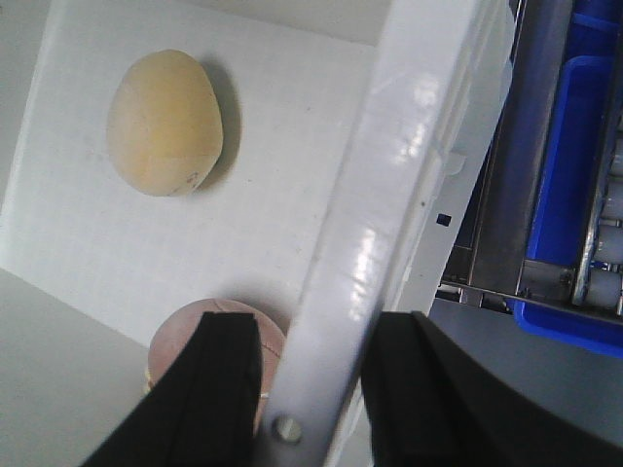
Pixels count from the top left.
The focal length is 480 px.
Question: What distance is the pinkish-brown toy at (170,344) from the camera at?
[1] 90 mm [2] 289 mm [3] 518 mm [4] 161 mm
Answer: 2

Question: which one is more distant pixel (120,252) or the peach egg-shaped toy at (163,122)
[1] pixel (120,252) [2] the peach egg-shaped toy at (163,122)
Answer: 1

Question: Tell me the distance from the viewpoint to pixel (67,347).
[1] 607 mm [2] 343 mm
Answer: 2

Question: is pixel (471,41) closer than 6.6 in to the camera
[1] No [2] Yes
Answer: 2

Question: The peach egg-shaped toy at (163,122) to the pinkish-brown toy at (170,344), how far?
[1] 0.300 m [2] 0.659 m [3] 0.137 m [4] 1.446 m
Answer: 3

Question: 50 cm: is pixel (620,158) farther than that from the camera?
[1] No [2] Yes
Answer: 1

